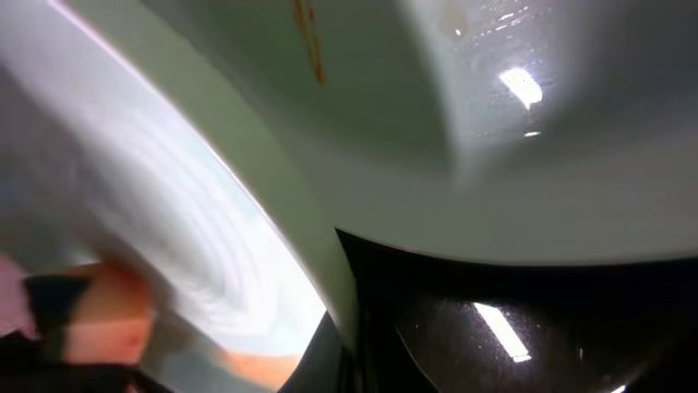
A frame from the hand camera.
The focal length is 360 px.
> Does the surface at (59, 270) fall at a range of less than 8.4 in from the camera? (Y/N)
Y
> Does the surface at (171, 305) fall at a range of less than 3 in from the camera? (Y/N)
N
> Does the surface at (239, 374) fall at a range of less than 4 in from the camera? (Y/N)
N
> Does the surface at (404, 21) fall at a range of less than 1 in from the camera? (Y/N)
N
